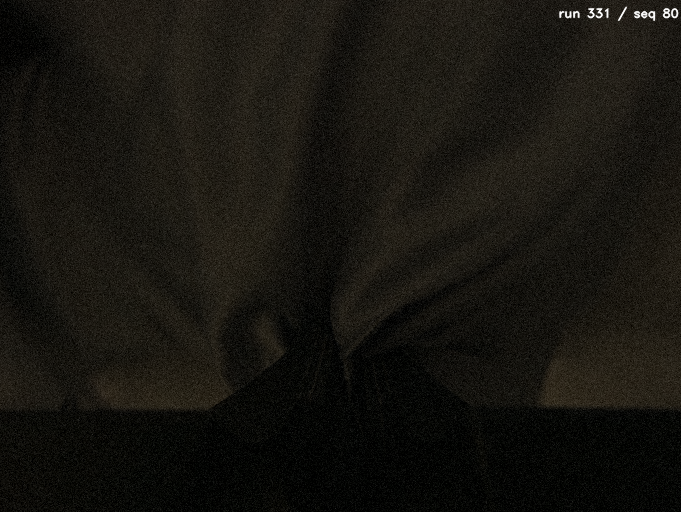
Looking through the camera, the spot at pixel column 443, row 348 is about 5 inches away.
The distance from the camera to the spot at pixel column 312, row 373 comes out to 4 inches.
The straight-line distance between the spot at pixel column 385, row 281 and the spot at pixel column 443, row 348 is 1 inch.
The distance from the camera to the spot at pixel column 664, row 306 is 10 inches.
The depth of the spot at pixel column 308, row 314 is 5 inches.
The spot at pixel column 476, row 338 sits 5 inches from the camera.
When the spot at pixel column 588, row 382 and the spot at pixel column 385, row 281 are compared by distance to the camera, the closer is the spot at pixel column 385, row 281.
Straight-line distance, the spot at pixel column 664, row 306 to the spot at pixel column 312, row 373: 9 inches.
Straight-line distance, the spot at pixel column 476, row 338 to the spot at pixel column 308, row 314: 2 inches.
